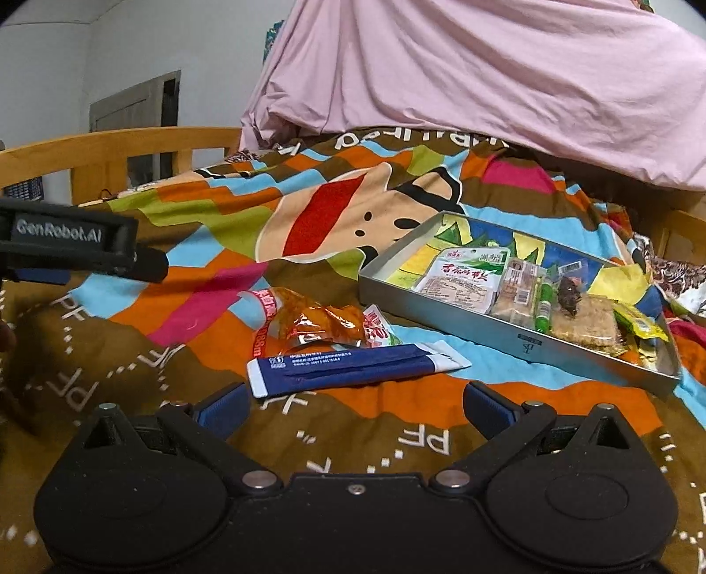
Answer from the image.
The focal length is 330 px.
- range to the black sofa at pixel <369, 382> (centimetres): not in frame
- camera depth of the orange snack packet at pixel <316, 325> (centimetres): 26.4
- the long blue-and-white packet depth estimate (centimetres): 23.1
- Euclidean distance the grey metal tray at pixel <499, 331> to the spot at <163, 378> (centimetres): 26.8
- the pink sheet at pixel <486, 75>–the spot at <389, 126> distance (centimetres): 27.6
